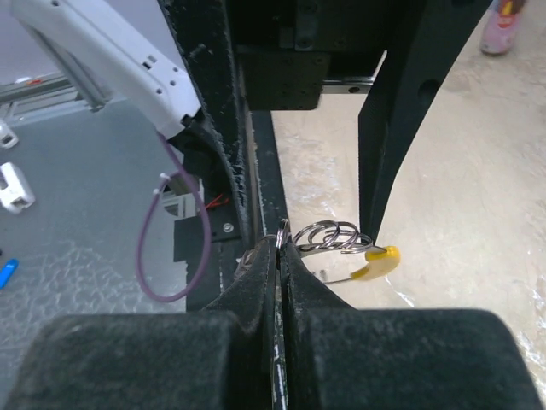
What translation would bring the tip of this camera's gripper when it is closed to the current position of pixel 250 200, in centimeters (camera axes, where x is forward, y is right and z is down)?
(0.4, -1.2, -2.0)

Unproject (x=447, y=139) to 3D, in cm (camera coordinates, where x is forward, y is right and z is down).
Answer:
(48.2, 24.4, -10.1)

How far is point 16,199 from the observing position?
0.54m

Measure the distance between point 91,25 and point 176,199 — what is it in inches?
10.02

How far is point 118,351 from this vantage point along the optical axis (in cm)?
3.2

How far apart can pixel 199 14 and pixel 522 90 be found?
1.874 ft

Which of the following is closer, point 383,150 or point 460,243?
point 383,150

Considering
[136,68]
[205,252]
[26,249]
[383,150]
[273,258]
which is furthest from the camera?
[26,249]

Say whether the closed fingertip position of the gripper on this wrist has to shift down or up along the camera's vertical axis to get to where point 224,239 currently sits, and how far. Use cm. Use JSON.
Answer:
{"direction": "down", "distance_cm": 2.5}

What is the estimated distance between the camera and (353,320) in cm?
3.4

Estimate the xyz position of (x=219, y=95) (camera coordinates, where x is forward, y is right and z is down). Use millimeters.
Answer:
(128, -23, -44)

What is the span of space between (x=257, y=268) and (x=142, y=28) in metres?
0.63

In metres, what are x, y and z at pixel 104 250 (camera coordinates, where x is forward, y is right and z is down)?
(0.490, -0.257, 0.061)

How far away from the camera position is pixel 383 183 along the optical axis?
0.487 ft

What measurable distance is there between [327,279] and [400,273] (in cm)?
8.8

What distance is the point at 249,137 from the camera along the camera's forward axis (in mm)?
148

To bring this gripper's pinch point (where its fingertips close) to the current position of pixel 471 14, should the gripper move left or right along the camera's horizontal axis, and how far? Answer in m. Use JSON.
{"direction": "right", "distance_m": 0.062}

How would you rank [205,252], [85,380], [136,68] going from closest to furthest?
[85,380], [136,68], [205,252]

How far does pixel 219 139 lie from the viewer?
0.456ft

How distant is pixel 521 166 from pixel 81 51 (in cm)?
53.8

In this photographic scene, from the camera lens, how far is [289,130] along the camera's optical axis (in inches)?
21.59

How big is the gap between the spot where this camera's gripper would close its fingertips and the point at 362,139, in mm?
71

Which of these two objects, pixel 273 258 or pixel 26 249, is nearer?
pixel 273 258

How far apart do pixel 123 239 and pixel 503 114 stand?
23.26 inches

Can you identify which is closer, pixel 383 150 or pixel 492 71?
pixel 383 150

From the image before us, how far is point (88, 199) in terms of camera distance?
21.60 inches

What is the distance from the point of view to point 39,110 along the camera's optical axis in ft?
2.31
